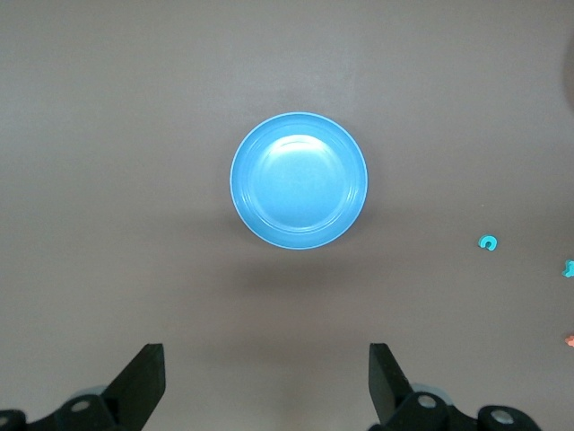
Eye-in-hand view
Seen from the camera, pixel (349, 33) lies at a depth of forty-eight centimetres.
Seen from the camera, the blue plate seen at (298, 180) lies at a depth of fifty-two centimetres.
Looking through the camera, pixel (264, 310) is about fifty-seven centimetres away.
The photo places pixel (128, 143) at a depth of fifty-two centimetres.
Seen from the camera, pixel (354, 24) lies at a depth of forty-eight centimetres.
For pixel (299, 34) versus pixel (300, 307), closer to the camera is pixel (299, 34).
